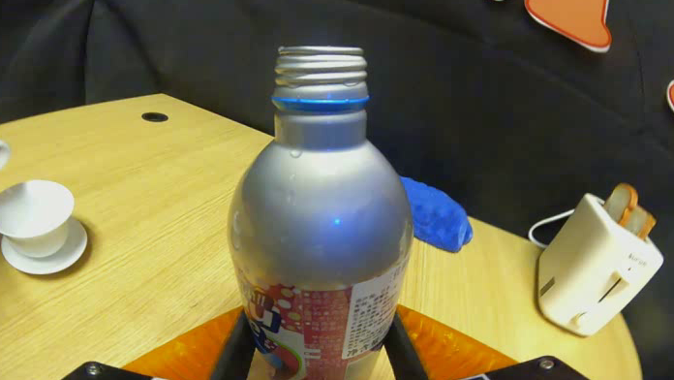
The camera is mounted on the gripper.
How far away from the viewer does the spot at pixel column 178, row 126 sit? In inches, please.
18.3 in
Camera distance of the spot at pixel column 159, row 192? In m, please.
0.301 m
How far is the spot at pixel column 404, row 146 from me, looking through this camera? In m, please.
0.459 m
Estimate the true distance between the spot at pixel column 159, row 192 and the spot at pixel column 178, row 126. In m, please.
0.219 m
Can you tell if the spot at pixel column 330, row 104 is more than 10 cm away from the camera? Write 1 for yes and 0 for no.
0
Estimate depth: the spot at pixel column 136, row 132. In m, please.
0.406 m
